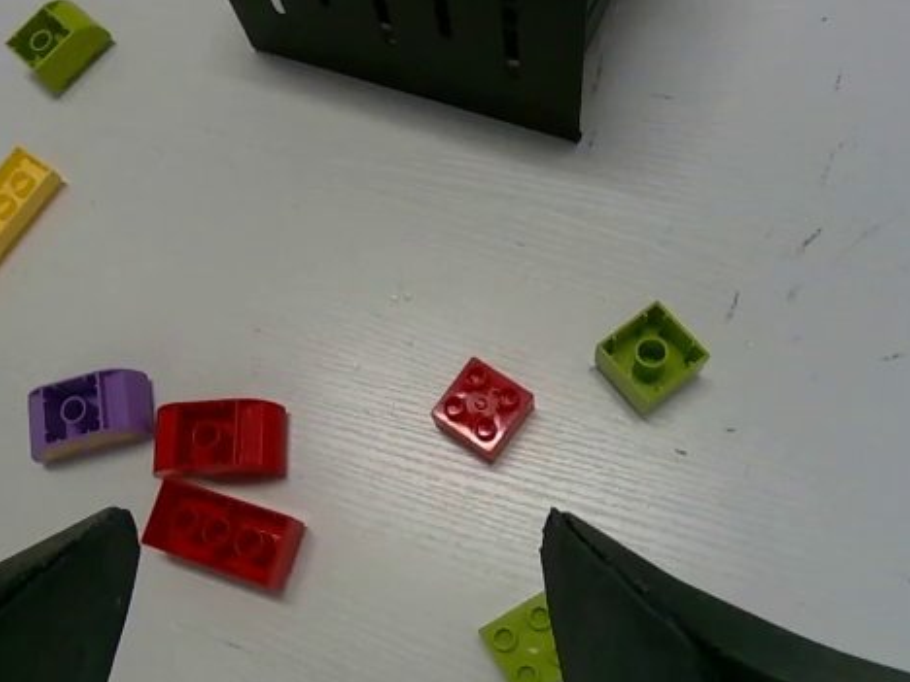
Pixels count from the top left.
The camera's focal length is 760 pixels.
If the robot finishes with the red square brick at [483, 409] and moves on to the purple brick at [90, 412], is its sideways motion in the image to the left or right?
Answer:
Left.
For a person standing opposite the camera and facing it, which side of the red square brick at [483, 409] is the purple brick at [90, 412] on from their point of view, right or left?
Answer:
Right.
